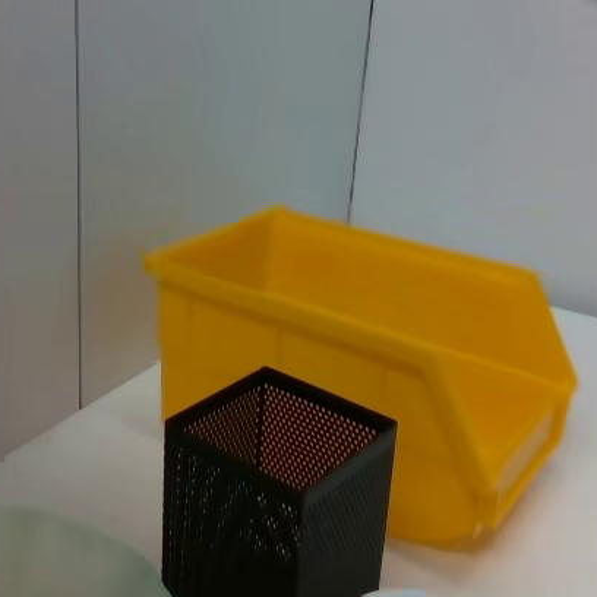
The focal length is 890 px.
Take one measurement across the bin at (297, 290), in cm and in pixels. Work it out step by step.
Real size ≈ 23.9 cm
Opposite edges: (158, 326), (562, 429)
Apparent size = √((562 - 158)² + (429 - 326)²) = 417 px
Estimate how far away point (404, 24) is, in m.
0.817
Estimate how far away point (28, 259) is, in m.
0.522
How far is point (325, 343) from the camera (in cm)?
46.1
